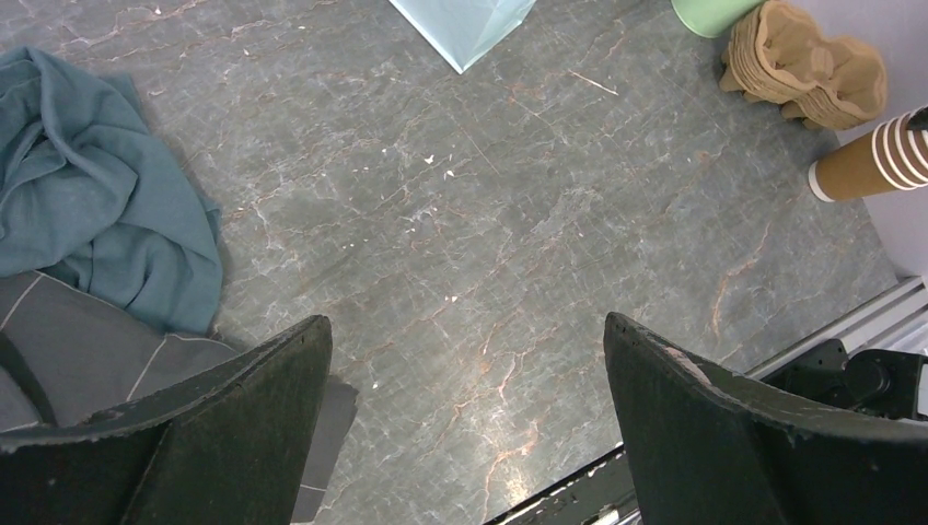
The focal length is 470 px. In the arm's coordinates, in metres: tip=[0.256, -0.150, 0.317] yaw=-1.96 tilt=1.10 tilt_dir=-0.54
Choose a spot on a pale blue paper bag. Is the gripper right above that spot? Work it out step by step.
Pale blue paper bag: pixel (462, 26)
Where the gripper would land: (372, 346)
Offset right in the picture ≈ 0.068 m
Offset up in the picture ≈ 0.301 m
Picture right, in the arm's axes = (cos(yaw), sin(yaw)) = (cos(-1.96), sin(-1.96)) = (-0.379, -0.925)
Picture up, in the arm's axes = (-sin(yaw), cos(yaw)) = (0.925, -0.379)
Move = offset right · picture right + offset up · picture up = 0.068 · (-0.379, -0.925) + 0.301 · (0.925, -0.379) = (0.253, -0.177) m
Goal = tip + move = (0.256, -0.150) + (0.253, -0.177) = (0.509, -0.327) m
Length of the move = √(0.253² + (-0.177)²) = 0.309 m
Lined up (within 0.02 m)? 0.309 ≥ 0.02, so no
